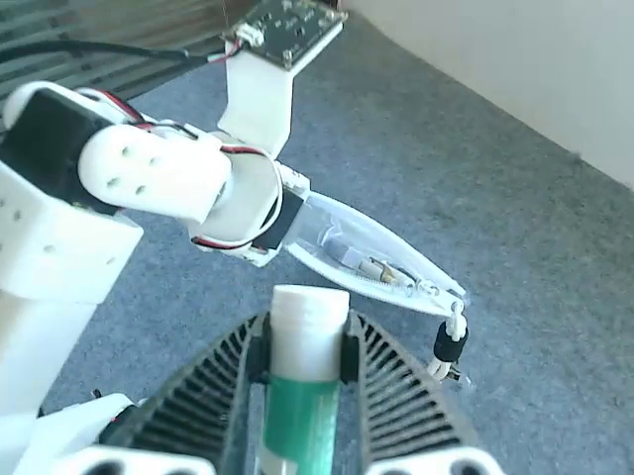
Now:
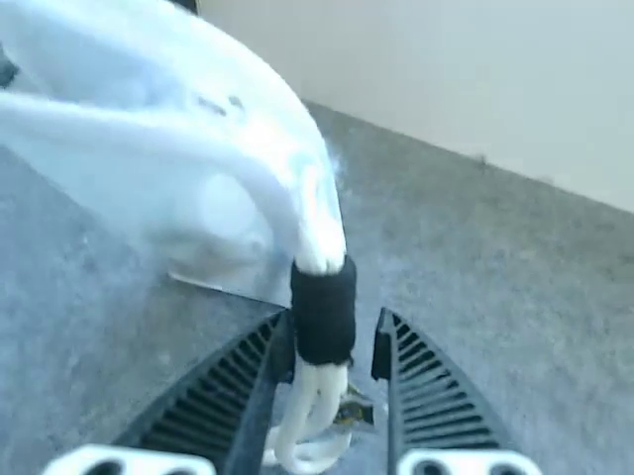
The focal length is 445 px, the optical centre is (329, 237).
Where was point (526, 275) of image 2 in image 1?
[579, 278]
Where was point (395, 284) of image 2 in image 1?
[481, 274]
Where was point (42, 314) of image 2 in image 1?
[264, 269]
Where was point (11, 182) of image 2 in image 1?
hidden
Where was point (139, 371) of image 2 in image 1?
hidden
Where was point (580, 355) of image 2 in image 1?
[595, 344]
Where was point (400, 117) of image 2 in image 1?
[514, 100]
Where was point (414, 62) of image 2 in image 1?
[535, 61]
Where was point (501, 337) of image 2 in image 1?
[546, 324]
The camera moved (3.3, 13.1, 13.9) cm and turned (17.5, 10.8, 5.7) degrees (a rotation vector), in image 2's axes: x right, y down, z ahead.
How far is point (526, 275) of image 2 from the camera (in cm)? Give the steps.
Match in image 1: (579, 278)
Lens distortion: small
Without the rotation = (579, 278) rotated by (-17.5, -10.8, -5.7) degrees = (500, 392)
Shift in y = 392 - 275 = 117 px
Pixels from centre = 392 - 237 = 155 px
Depth = (focal length · move down - pixels from centre · move ahead) / shift = (445 · 13.1 - 155 · 13.9) / 117 = (5829.5 - 2154.5) / 117 = 3675 / 117 = 31.4 cm
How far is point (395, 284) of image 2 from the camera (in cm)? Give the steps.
Match in image 1: (481, 274)
Lens distortion: small
Without the rotation = (481, 274) rotated by (-17.5, -10.8, -5.7) degrees = (409, 402)
Shift in y = 402 - 284 = 118 px
Pixels from centre = 402 - 237 = 165 px
Depth = (focal length · move down - pixels from centre · move ahead) / shift = (445 · 13.1 - 165 · 13.9) / 118 = (5829.5 - 2293.5) / 118 = 3536 / 118 = 30.0 cm
